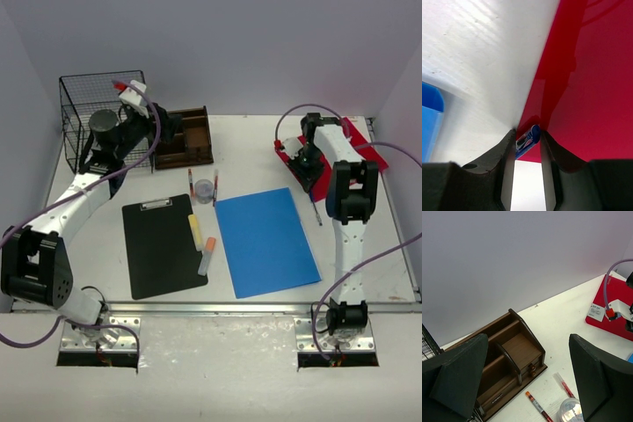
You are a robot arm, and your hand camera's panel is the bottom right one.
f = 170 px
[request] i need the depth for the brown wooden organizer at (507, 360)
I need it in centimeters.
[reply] 38 cm.
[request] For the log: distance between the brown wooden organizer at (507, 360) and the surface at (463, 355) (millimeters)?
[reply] 283 mm.
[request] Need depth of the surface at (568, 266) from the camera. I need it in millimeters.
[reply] 611 mm.
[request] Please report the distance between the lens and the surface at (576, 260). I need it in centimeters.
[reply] 62 cm.
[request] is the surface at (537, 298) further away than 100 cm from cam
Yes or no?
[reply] No.
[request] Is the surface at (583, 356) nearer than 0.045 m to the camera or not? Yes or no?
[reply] No.
